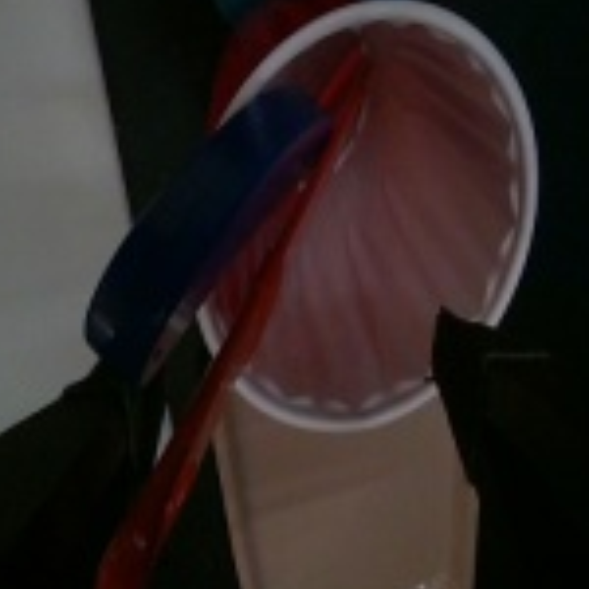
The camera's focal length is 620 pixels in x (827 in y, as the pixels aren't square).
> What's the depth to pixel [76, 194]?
Pixel [76, 194] sits 25.6 centimeters from the camera.
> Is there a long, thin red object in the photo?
Yes, there is.
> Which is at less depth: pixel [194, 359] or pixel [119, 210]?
For pixel [194, 359] versus pixel [119, 210], closer to the camera is pixel [119, 210].
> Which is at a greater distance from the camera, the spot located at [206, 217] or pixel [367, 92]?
Seen from the camera, of the spot located at [206, 217] and pixel [367, 92] the further one is pixel [367, 92].
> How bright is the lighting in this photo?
Quite dim and dark.
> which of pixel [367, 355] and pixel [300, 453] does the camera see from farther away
For pixel [367, 355] versus pixel [300, 453], the deeper object is pixel [300, 453].
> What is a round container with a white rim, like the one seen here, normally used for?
It is normally used for holding food, drink or small items.
